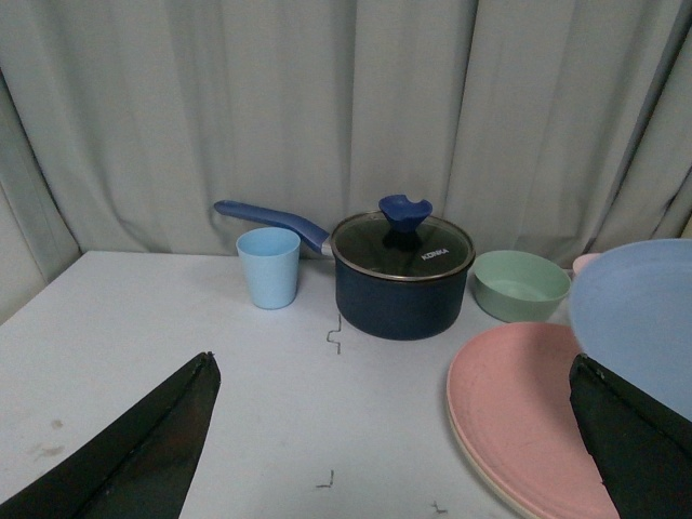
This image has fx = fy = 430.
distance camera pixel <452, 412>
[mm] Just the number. 374
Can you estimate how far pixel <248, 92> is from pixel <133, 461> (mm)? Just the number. 489
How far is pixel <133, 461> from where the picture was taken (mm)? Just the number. 68
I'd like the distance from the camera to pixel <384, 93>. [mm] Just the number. 491
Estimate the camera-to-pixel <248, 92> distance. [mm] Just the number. 493
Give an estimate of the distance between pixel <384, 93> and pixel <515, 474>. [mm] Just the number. 403
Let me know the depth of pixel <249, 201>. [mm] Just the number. 580
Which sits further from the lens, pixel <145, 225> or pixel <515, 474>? pixel <145, 225>
